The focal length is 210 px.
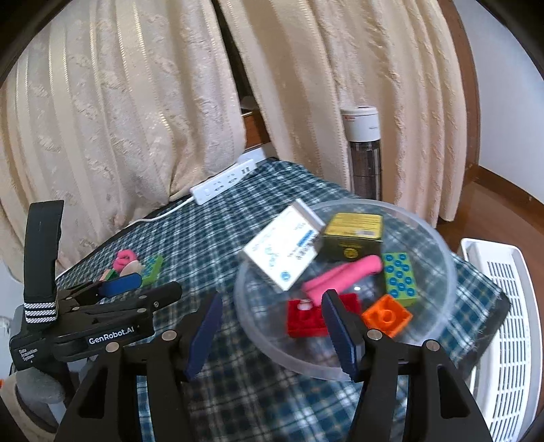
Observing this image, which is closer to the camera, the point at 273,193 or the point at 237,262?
the point at 237,262

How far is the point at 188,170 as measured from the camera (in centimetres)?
53.5

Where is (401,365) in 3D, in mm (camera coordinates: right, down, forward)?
(49, 48, 59)

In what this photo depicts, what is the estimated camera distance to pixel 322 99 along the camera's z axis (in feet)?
1.414

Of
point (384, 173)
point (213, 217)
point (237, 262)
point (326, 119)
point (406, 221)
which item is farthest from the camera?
point (384, 173)

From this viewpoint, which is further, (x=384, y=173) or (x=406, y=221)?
(x=384, y=173)

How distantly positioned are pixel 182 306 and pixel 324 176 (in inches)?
20.54

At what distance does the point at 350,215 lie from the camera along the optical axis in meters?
0.245

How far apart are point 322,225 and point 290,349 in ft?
0.501

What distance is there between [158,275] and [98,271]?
278mm

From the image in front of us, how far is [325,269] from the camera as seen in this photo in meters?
0.236

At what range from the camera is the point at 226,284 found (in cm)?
26.1

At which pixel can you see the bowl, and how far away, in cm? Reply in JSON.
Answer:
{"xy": [438, 238], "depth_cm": 17.5}

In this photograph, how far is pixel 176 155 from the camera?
0.501 m

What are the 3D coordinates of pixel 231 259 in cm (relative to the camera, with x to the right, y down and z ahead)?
(-6.0, 2.8, 29.5)

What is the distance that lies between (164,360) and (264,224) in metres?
0.290

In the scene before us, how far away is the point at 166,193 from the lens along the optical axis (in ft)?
1.684

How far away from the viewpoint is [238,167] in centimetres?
51.8
